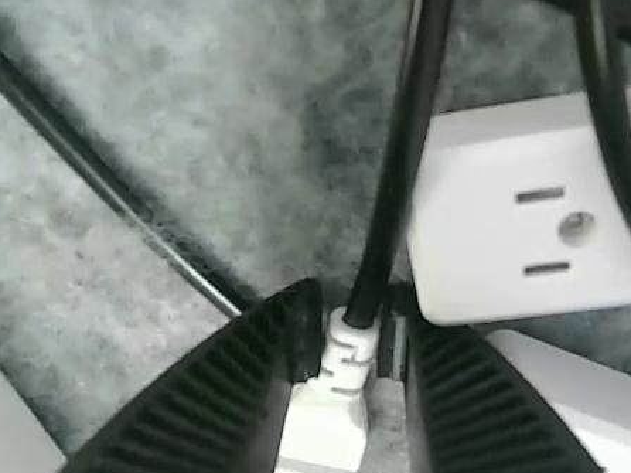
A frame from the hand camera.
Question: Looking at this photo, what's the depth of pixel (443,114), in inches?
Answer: That's 4.0 inches.

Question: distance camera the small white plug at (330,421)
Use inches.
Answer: Around 4.8 inches.

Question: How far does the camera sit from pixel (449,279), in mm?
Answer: Looks like 96 millimetres.

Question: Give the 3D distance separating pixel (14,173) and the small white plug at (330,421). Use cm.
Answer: The distance is about 7.2 centimetres.

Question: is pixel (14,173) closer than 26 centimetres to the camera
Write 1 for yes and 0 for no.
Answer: 1

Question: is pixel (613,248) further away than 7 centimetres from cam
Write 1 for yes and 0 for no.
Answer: 1

